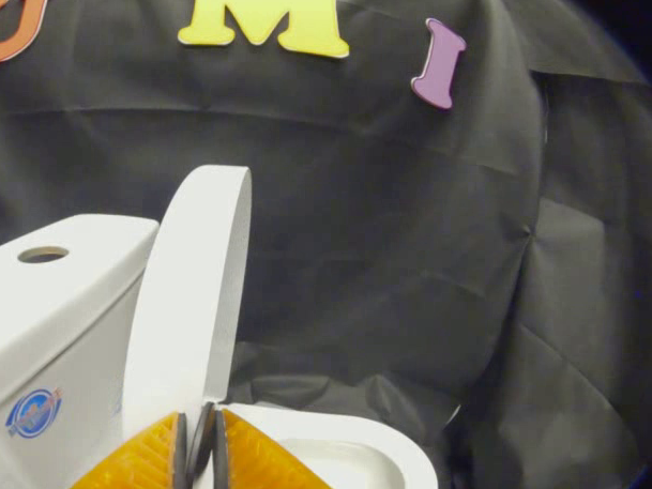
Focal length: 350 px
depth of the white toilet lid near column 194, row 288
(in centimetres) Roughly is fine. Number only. 14
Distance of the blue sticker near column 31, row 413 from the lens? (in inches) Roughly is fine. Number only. 5
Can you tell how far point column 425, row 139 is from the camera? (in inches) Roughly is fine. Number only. 35
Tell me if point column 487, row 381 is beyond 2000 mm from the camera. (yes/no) no
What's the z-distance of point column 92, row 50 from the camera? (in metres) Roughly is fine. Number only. 0.60
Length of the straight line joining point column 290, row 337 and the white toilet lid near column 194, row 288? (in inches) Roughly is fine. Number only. 40
